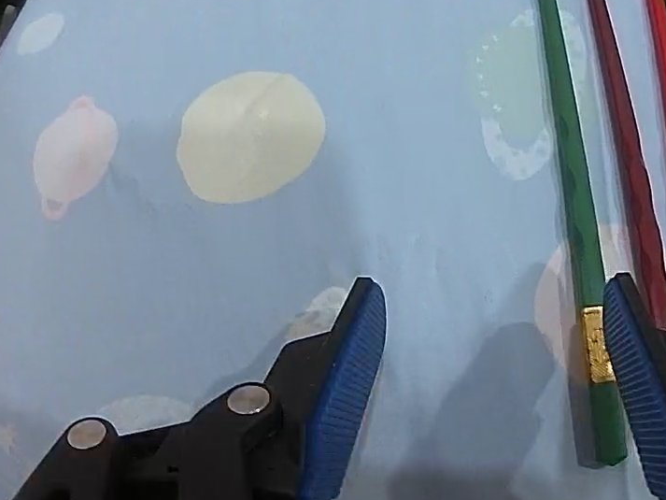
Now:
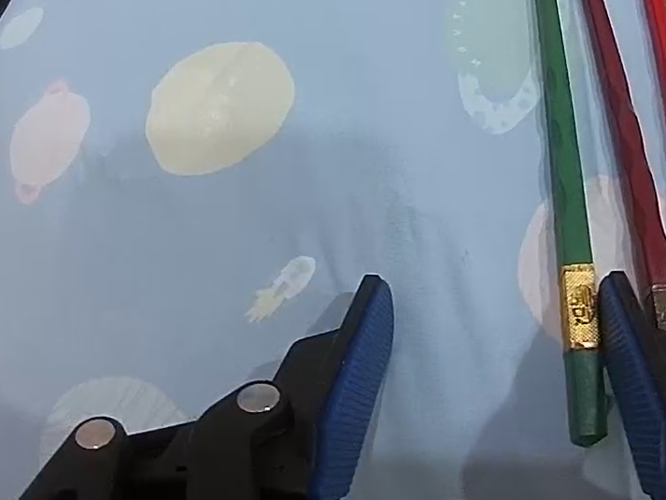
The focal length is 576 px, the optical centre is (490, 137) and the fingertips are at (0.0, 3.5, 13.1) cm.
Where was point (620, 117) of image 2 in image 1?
[631, 169]
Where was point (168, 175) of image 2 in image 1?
[200, 202]
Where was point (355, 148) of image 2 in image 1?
[380, 186]
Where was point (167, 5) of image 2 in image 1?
[194, 26]
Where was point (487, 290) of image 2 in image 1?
[506, 326]
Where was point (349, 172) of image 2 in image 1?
[375, 210]
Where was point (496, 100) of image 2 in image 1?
[516, 146]
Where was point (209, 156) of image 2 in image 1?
[241, 186]
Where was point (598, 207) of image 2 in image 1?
[609, 253]
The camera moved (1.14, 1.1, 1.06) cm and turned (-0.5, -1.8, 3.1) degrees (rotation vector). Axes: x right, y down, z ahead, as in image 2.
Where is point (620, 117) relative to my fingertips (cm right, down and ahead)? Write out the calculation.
Match in image 1: (631, 169)
Lens distortion: small
Corrected for the turn = (631, 169) rotated by (0.5, 1.8, -3.1) degrees = (652, 156)
Parallax in y = 156 - 117 = 39 px
Pixels from centre = 156 - 137 = 19 px
Depth = (focal length * move down - pixels from centre * move ahead) / parallax = (576 * 1.1 - 19 * 1.06) / 39 = (633.6 - 20.14) / 39 = 613.46 / 39 = 15.7 cm
Right of the camera = (x - centre x) * depth / focal length = (620 - 490) * 15.7 / 576 = 3.5 cm
Down from the camera = (y - centre y) * depth / focal length = (117 - 137) * 15.7 / 576 = -0.5 cm
Offset = (right, down, depth) - fingertips = (3.5, -0.5, 15.7) - (0.0, 3.5, 13.1) = (3.5, -4.0, 2.6) cm
Is that point where the fingertips would close? no
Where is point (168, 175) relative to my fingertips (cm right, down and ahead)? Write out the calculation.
Match in image 1: (200, 202)
Lens distortion: too large to triangulate
Depth by eye ≈ 13.9 cm
Right of the camera ≈ -8.8 cm
Down from the camera ≈ 1.0 cm
Offset = (right, down, depth) - fingertips = (-8.8, 1.0, 13.9) - (0.0, 3.5, 13.1) = (-8.8, -2.5, 0.8) cm
Is that point where the fingertips would close? no
